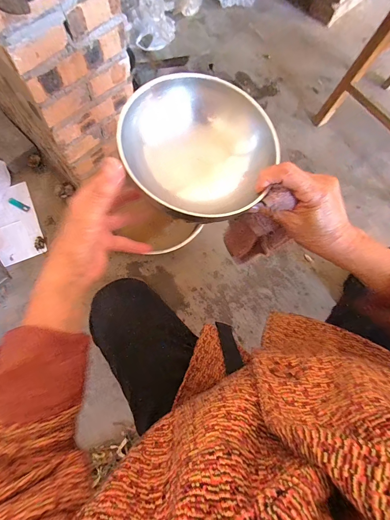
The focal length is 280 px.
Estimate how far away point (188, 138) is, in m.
0.270
